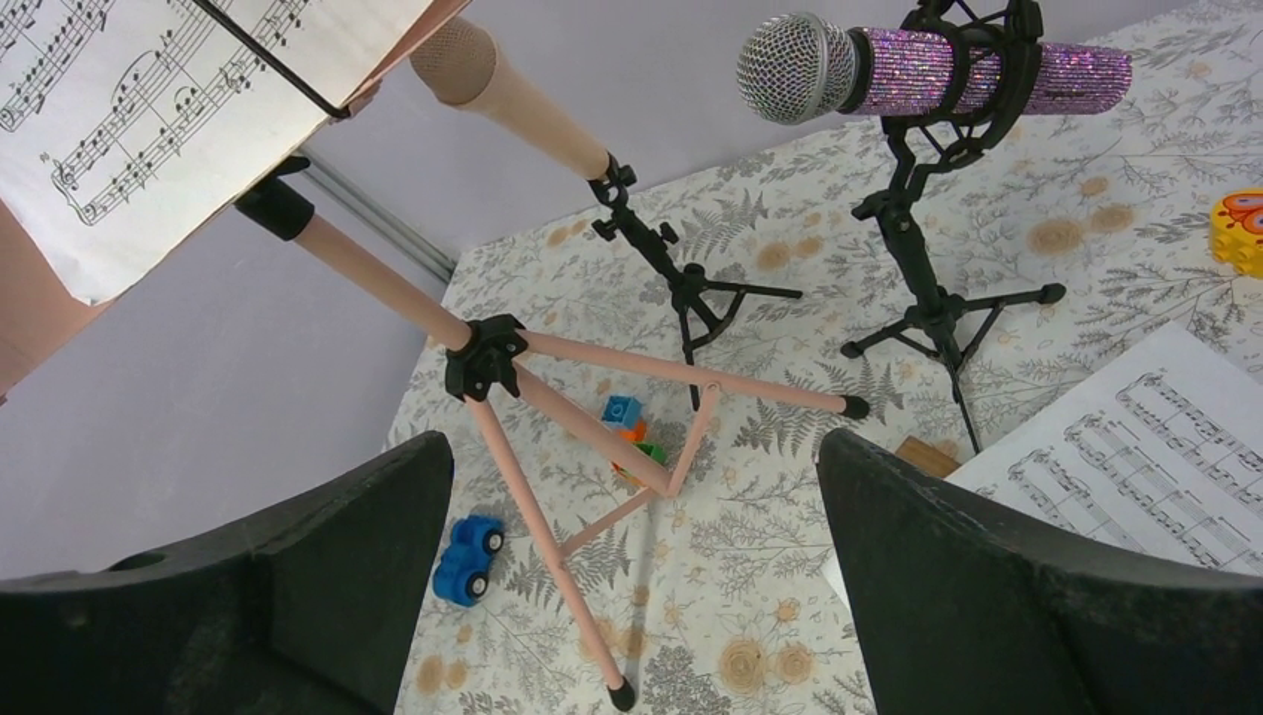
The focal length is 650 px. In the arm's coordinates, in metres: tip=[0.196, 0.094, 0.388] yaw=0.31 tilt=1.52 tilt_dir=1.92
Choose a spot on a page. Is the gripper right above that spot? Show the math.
Page: pixel (151, 118)
Where the gripper would land: (970, 691)
Error right in the picture ≈ -0.138 m
Error up in the picture ≈ 0.125 m
Picture right, in the arm's axes = (cos(yaw), sin(yaw)) = (cos(0.31), sin(0.31)) = (0.952, 0.305)
Picture up, in the arm's axes = (-sin(yaw), cos(yaw)) = (-0.305, 0.952)
Move = error right · picture right + error up · picture up = -0.138 · (0.952, 0.305) + 0.125 · (-0.305, 0.952) = (-0.170, 0.077) m
Target = tip + move = (0.196, 0.094) + (-0.170, 0.077) = (0.026, 0.171) m
Distance to move = √((-0.170)² + 0.077²) = 0.187 m
Lined up (within 0.02 m)? 0.187 ≥ 0.02, so no
